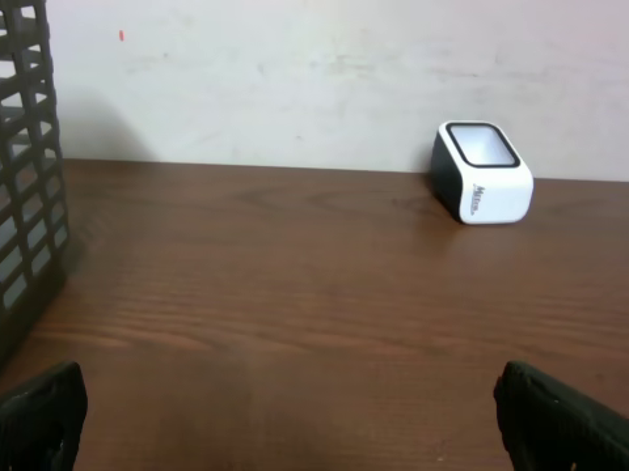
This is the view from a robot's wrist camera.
Which half of the photo should I crop off to keep the white boxy barcode scanner, right or left?
Answer: left
Scanning sideways across the image, starting from which edge, left or right, would the white boxy barcode scanner turn up later?
Answer: left
